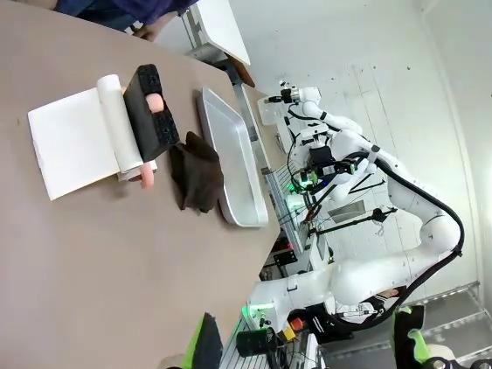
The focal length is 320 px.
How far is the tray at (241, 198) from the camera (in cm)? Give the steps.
True span ≈ 36.3 cm
Edges: (216, 95), (248, 226)
Span in pixels = √((248 − 216)² + (226 − 95)²) = 135 px
Depth = focal length × true span / span in pixels = 320 × 36.3 / 135 = 86.0 cm
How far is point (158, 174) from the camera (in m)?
0.496
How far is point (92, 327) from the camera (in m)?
0.281
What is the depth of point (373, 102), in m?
3.643
